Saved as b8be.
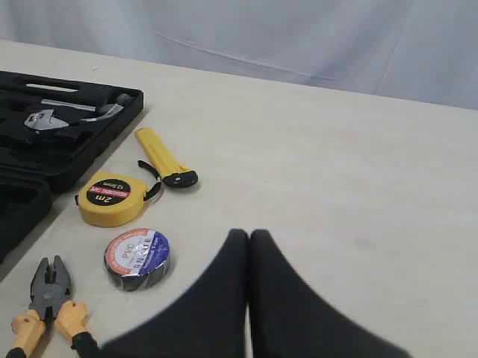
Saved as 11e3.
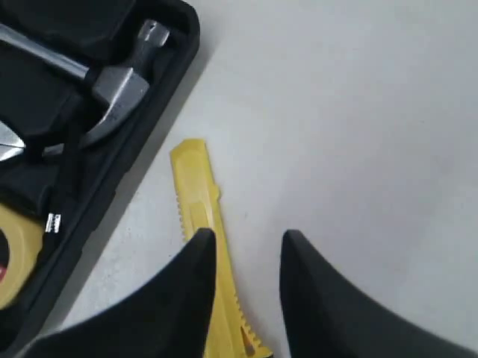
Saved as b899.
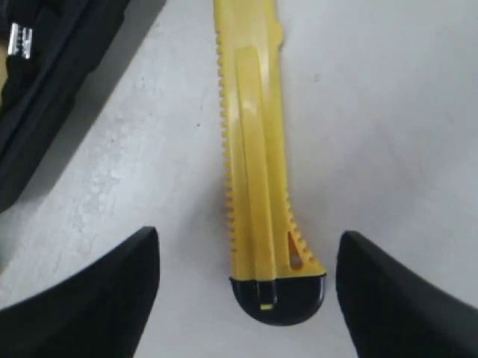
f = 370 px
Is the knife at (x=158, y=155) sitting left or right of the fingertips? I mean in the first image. Left
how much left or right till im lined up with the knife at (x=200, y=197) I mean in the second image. Left 2 cm
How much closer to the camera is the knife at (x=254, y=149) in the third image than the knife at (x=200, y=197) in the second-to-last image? 7 cm
